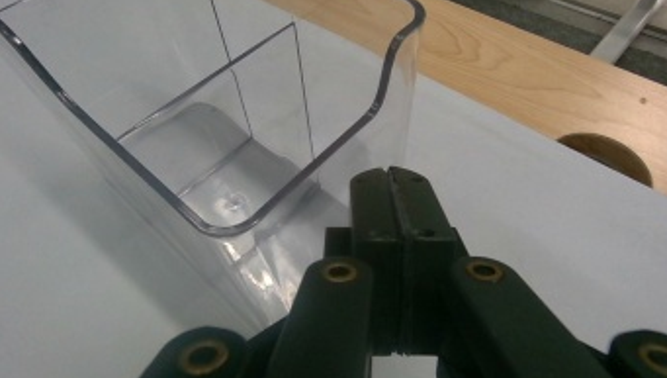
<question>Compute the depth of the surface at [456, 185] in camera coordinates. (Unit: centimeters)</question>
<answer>18.2</answer>
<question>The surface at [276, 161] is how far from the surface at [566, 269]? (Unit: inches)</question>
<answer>5.0</answer>
